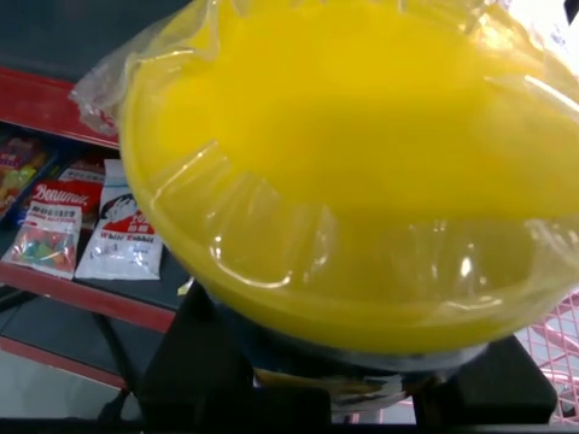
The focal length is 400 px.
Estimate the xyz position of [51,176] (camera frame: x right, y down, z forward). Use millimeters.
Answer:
(-436, -74, 719)

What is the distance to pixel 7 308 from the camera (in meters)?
1.012

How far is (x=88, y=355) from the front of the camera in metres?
0.960

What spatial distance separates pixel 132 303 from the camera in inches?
24.82

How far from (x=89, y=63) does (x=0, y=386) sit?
3.445 feet

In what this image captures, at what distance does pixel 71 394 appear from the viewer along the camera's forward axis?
0.978 metres

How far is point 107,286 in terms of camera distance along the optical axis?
637 mm

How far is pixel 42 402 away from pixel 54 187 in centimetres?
60.8

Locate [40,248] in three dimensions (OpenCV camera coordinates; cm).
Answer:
(-41.6, 5.3, 65.6)

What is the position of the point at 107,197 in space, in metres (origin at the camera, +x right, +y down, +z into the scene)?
(-0.314, -0.034, 0.680)

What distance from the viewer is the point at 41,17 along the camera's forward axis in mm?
331

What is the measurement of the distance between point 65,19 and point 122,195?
38.8 cm

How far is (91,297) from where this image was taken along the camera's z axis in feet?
2.116

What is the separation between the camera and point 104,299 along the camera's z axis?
0.640m

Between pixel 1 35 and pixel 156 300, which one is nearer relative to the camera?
pixel 1 35

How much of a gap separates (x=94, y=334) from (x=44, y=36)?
0.855 meters

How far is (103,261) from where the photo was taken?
644 millimetres

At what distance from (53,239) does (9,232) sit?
0.094m

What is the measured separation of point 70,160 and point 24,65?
51.4cm
